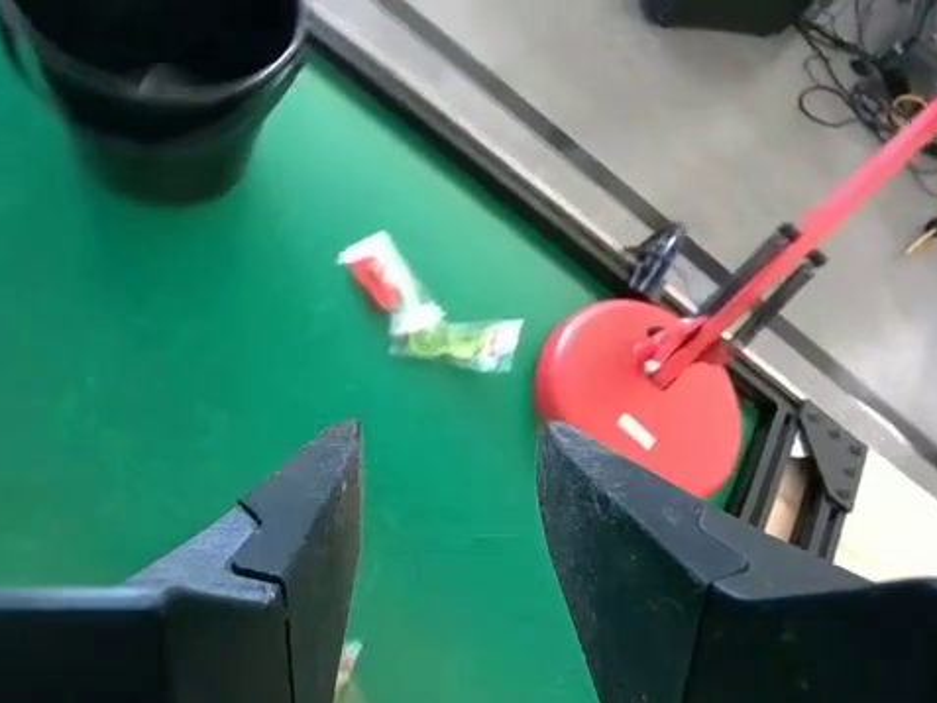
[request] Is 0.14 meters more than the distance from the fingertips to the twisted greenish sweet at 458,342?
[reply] no
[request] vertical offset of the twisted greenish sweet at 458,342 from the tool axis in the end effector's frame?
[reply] 0.084 meters down
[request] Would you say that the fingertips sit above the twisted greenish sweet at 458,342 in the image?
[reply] no
